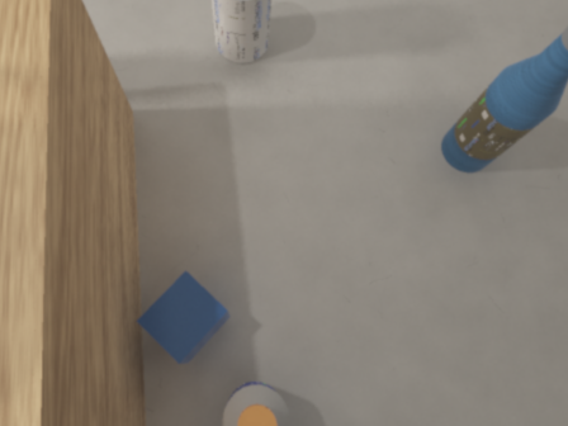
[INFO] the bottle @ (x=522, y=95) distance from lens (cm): 43.7
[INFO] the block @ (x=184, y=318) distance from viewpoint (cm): 44.3
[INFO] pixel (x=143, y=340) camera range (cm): 50.5
